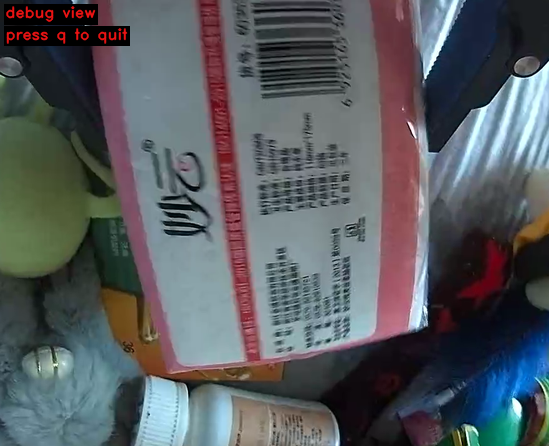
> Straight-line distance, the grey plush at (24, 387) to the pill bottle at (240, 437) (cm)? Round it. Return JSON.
{"value_cm": 9}
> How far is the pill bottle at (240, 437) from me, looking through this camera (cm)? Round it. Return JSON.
{"value_cm": 15}
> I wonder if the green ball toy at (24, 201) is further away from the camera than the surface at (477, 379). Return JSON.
{"value": false}
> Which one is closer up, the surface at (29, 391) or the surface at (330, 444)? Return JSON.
{"value": "surface at (29, 391)"}
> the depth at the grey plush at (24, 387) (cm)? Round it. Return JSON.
{"value_cm": 11}
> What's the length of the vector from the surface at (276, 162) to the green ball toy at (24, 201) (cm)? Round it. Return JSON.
{"value_cm": 9}
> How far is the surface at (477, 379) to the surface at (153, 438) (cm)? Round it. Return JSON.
{"value_cm": 15}
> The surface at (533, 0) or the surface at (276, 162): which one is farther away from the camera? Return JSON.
{"value": "surface at (276, 162)"}
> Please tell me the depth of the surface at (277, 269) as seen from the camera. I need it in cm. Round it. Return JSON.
{"value_cm": 10}
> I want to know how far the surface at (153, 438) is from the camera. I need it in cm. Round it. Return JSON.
{"value_cm": 14}
